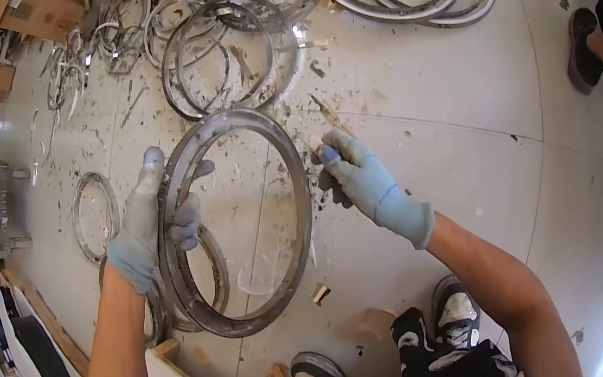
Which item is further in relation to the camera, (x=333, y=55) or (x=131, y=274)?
(x=333, y=55)

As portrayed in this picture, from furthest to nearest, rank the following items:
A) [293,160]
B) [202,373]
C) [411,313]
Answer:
[202,373]
[293,160]
[411,313]

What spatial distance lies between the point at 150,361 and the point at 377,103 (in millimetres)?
880

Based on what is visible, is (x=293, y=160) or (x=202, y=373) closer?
(x=293, y=160)

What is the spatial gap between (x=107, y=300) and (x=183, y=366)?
68.1 cm

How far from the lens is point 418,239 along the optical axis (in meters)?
0.295

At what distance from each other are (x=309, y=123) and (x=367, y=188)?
31.9cm

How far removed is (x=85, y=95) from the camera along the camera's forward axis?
0.900 m

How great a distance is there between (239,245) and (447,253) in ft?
1.583

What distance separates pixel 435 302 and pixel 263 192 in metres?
0.433

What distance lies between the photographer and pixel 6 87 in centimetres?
142.4

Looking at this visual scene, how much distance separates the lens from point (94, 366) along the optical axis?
8.13 inches

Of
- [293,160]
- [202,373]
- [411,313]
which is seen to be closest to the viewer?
[411,313]

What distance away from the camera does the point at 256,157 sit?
2.064 feet

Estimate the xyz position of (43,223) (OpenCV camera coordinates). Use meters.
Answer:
(-1.399, 0.207, 1.085)

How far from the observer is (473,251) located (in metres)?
0.263

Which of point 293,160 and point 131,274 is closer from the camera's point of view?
point 131,274

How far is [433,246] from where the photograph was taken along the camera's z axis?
0.947 ft

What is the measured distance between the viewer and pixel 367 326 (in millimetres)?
536

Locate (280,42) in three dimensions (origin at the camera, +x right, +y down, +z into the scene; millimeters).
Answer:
(-37, -341, 606)

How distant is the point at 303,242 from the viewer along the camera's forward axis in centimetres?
55.4

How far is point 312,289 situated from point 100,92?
102.3 cm

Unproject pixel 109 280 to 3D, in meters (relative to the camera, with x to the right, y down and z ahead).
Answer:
(-0.198, 0.101, 0.240)
